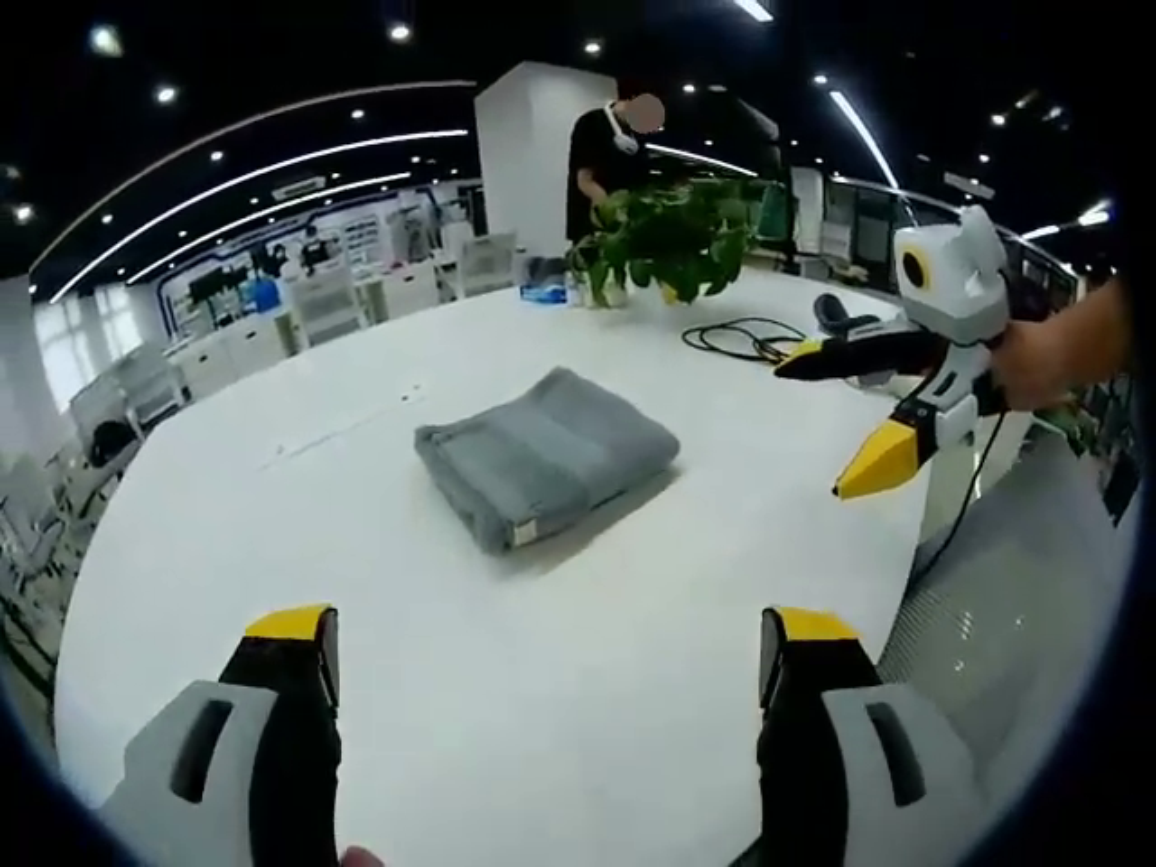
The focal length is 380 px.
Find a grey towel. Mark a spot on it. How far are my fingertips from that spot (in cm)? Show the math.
Where the fingertips would meet: pixel (559, 586), depth: about 12.4 cm
Grey towel: pixel (524, 468), depth: about 30.0 cm
Forward = object depth - fingertip depth = 30.0 - 12.4 = 17.6 cm
Right of the fingertips: about -3.1 cm
Down from the fingertips: about -2.7 cm
Straight-line distance = sqrt(forward^2 + right^2 + down^2) = sqrt(17.6^2 + (-3.1)^2 + (-2.7)^2) = 18.1 cm
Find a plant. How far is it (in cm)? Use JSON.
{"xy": [683, 239], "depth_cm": 61.7}
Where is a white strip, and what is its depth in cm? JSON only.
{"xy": [403, 176], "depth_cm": 448.1}
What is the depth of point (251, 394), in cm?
65.6
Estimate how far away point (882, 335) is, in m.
0.197
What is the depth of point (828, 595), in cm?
21.2
